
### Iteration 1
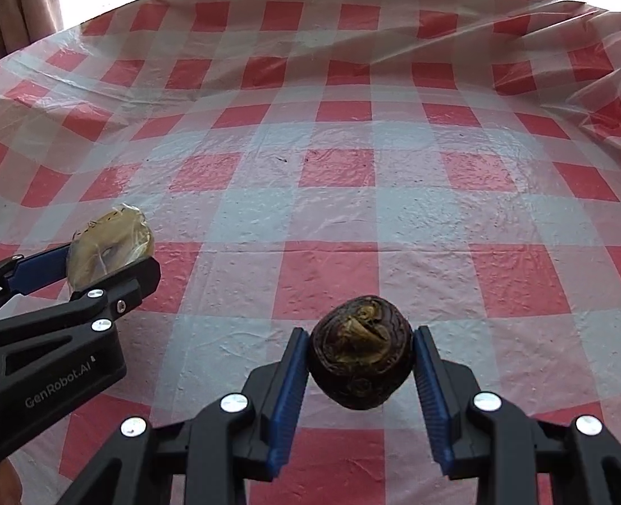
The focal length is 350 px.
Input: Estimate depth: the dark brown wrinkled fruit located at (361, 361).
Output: Approximately 0.104 m
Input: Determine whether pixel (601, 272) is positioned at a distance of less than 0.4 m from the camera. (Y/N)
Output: Y
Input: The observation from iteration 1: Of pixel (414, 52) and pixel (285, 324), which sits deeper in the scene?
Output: Pixel (414, 52)

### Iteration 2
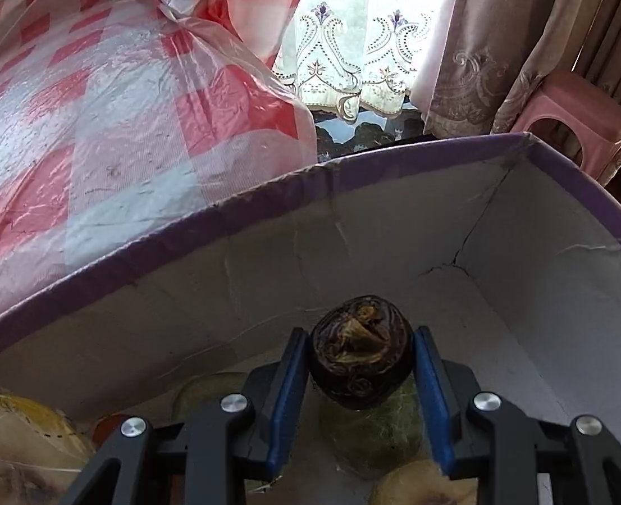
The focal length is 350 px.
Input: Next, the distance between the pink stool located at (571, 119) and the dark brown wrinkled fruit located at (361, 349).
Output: Approximately 0.904 m
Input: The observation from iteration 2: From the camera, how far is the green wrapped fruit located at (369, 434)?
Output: Approximately 0.142 m
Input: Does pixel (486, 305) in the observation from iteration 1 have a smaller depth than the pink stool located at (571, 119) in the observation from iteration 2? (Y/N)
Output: Y
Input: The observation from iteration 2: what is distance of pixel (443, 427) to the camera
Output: Approximately 0.069 m
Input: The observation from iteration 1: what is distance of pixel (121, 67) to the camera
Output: Approximately 0.416 m
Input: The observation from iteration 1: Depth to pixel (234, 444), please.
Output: Approximately 0.070 m
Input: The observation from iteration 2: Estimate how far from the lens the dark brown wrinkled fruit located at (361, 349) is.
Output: Approximately 0.105 m
